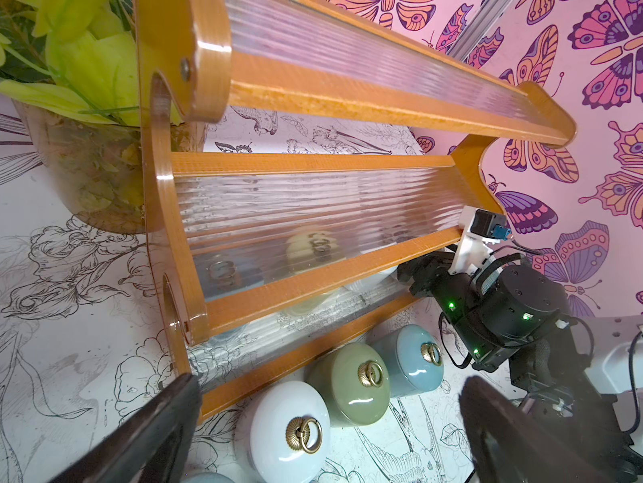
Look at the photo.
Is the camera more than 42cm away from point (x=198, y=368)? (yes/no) No.
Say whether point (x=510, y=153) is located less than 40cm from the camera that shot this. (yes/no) No.
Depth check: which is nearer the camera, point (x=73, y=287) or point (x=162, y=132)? Point (x=162, y=132).
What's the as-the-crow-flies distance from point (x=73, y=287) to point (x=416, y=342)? Approx. 38.4cm.
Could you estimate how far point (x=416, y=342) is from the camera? Approx. 33.8cm.
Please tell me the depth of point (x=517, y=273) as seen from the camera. Approx. 29.9cm.
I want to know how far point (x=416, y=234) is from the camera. Approx. 34.1cm.
